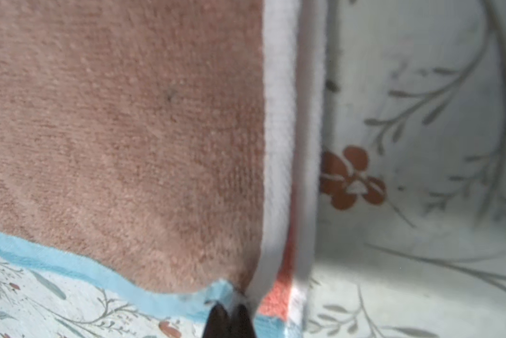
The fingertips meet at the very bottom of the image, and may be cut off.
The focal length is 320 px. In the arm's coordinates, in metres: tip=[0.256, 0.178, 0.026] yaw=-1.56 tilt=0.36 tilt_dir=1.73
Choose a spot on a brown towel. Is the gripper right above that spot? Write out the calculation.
Brown towel: pixel (27, 14)
Going straight down, the gripper lands at: (240, 290)
Gap right in the picture: about -0.052 m
Gap up in the picture: about 0.077 m
Picture right, in the arm's axes = (cos(yaw), sin(yaw)) = (cos(-1.56), sin(-1.56)) = (0.011, -1.000)
Picture up, in the arm's axes = (-sin(yaw), cos(yaw)) = (1.000, 0.011)
Move = gap right * picture right + gap up * picture up = -0.052 * (0.011, -1.000) + 0.077 * (1.000, 0.011) = (0.076, 0.053) m
New position = tip + move = (0.256, 0.178) + (0.076, 0.053) = (0.332, 0.231) m
Length of the move = sqrt(0.076^2 + 0.053^2) = 0.093 m
Lined up (within 0.02 m)? 0.093 >= 0.02, so no
